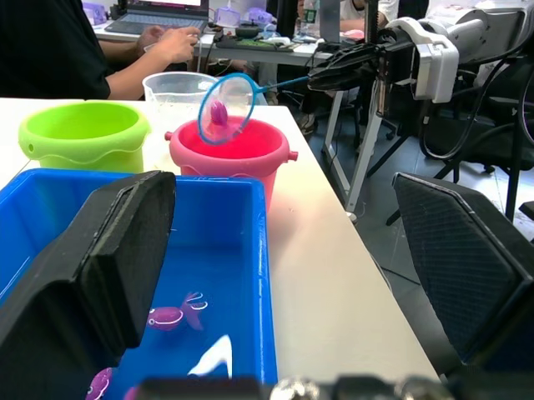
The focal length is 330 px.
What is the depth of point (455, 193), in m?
0.073
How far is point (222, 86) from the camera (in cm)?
31.1
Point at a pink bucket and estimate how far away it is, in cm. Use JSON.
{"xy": [198, 160], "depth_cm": 27.7}
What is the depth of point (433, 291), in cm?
7.8
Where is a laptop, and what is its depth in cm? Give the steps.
Pixel: (134, 18)
Edges: (121, 17), (208, 17)
Span in the image = 208 - 121 = 87 px
Actual span ≈ 33.6 cm
Depth = focal length · actual span / span in the image = 330 · 33.6 / 87 = 127.4 cm
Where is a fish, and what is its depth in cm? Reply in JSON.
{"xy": [163, 318], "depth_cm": 21.4}
